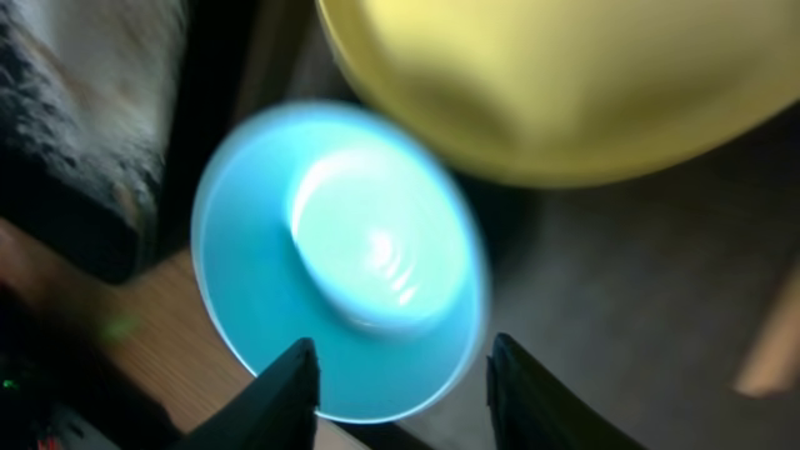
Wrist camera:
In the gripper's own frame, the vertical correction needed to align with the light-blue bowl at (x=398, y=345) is 2.1 inches down.
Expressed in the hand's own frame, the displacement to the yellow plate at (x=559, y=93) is 2.3 inches to the right, 2.1 inches up and 3.1 inches forward.
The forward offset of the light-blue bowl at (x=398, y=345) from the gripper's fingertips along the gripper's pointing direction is 2.7 inches.
